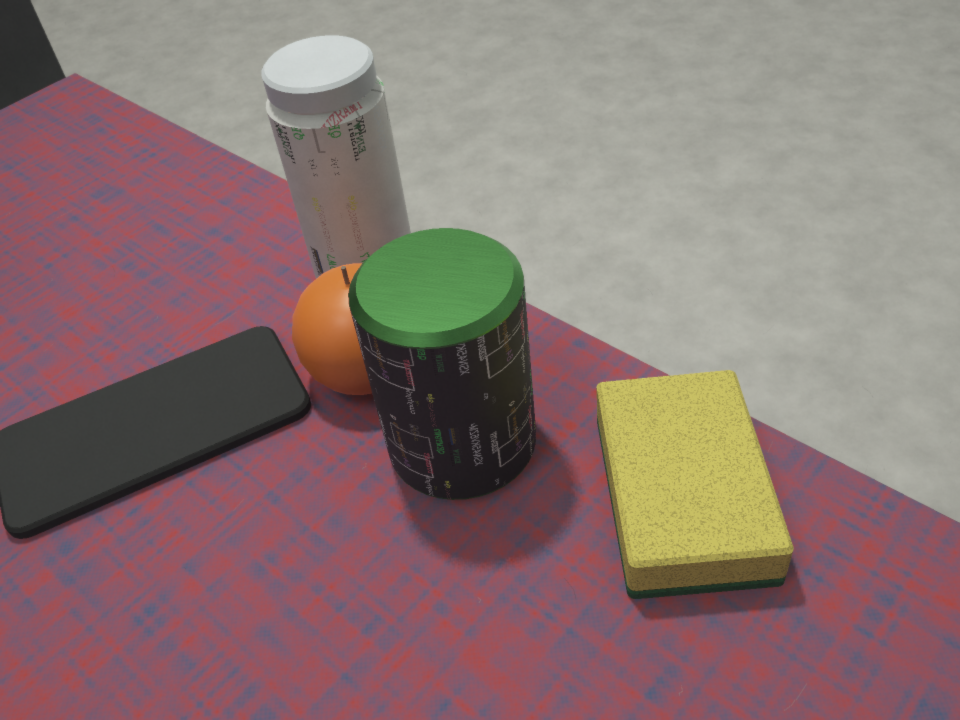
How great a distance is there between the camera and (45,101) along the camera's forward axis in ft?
2.460

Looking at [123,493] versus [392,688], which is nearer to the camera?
[392,688]

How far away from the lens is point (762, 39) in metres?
1.988

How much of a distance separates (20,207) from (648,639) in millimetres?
526

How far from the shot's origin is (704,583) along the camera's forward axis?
38.1 cm

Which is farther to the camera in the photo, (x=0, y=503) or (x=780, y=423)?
(x=780, y=423)

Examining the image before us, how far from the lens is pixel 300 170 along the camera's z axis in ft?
1.563

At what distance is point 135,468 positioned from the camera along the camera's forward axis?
1.495 ft

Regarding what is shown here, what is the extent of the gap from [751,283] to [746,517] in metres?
1.137

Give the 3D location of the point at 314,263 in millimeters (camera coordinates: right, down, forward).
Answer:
(-97, -56, 533)

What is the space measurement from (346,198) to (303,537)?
179 mm

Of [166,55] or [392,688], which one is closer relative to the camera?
[392,688]

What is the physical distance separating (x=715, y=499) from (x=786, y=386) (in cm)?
97.2

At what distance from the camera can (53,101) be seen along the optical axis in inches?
29.47

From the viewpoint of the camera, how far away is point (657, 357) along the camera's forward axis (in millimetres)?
1361

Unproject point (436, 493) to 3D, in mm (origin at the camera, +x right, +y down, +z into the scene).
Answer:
(-20, 63, 428)

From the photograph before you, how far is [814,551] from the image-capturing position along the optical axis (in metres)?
0.397
